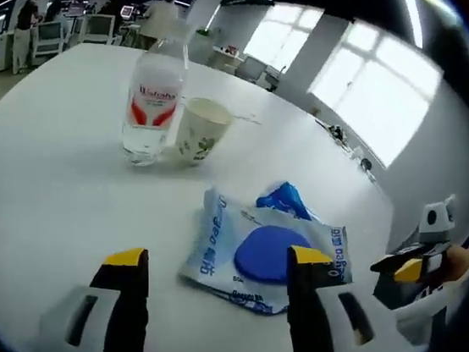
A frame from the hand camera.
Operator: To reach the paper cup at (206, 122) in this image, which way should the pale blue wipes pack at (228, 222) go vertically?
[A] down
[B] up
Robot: B
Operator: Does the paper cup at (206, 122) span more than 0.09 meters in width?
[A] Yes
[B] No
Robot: B
